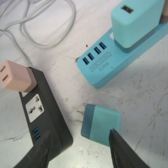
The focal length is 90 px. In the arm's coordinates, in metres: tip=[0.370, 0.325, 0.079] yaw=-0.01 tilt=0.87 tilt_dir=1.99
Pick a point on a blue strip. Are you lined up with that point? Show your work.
Blue strip: pixel (106, 68)
Spot straight below the gripper: (89, 129)
Gap right in the picture ~ 0.029 m
Gap up in the picture ~ 0.072 m
Picture right, in the arm's axes = (cos(yaw), sin(yaw)) = (cos(-0.01), sin(-0.01)) = (1.000, -0.010)
Picture up, in the arm's axes = (-sin(yaw), cos(yaw)) = (0.010, 1.000)
Move = gap right * picture right + gap up * picture up = 0.029 * (1.000, -0.010) + 0.072 * (0.010, 1.000) = (0.030, 0.072) m
Target = tip + move = (0.370, 0.325) + (0.030, 0.072) = (0.400, 0.397) m
Distance to move = sqrt(0.030**2 + 0.072**2) = 0.078 m
Lined up (within 0.02 m)? 0.078 >= 0.02, so no
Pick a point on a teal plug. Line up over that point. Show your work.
Teal plug: pixel (101, 125)
Spot straight below the gripper: (89, 129)
Gap right in the picture ~ 0.016 m
Gap up in the picture ~ 0.006 m
Picture right, in the arm's axes = (cos(yaw), sin(yaw)) = (cos(-0.01), sin(-0.01)) = (1.000, -0.010)
Picture up, in the arm's axes = (-sin(yaw), cos(yaw)) = (0.010, 1.000)
Move = gap right * picture right + gap up * picture up = 0.016 * (1.000, -0.010) + 0.006 * (0.010, 1.000) = (0.016, 0.006) m
Target = tip + move = (0.370, 0.325) + (0.016, 0.006) = (0.386, 0.331) m
Distance to move = sqrt(0.016**2 + 0.006**2) = 0.017 m
Lined up to begin with (within 0.02 m)? 0.017 < 0.02, so yes
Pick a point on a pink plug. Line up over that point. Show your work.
Pink plug: pixel (16, 77)
Spot straight below the gripper: (89, 129)
Gap right in the picture ~ -0.095 m
Gap up in the picture ~ 0.067 m
Picture right, in the arm's axes = (cos(yaw), sin(yaw)) = (cos(-0.01), sin(-0.01)) = (1.000, -0.010)
Picture up, in the arm's axes = (-sin(yaw), cos(yaw)) = (0.010, 1.000)
Move = gap right * picture right + gap up * picture up = -0.095 * (1.000, -0.010) + 0.067 * (0.010, 1.000) = (-0.094, 0.068) m
Target = tip + move = (0.370, 0.325) + (-0.094, 0.068) = (0.276, 0.393) m
Distance to move = sqrt((-0.094)**2 + 0.068**2) = 0.116 m
Lined up to begin with (within 0.02 m)? 0.116 >= 0.02, so no
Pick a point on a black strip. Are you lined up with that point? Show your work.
Black strip: pixel (57, 119)
Spot straight below the gripper: (89, 129)
Gap right in the picture ~ -0.057 m
Gap up in the picture ~ 0.010 m
Picture right, in the arm's axes = (cos(yaw), sin(yaw)) = (cos(-0.01), sin(-0.01)) = (1.000, -0.010)
Picture up, in the arm's axes = (-sin(yaw), cos(yaw)) = (0.010, 1.000)
Move = gap right * picture right + gap up * picture up = -0.057 * (1.000, -0.010) + 0.010 * (0.010, 1.000) = (-0.057, 0.011) m
Target = tip + move = (0.370, 0.325) + (-0.057, 0.011) = (0.313, 0.336) m
Distance to move = sqrt((-0.057)**2 + 0.011**2) = 0.058 m
Lined up (within 0.02 m)? 0.058 >= 0.02, so no
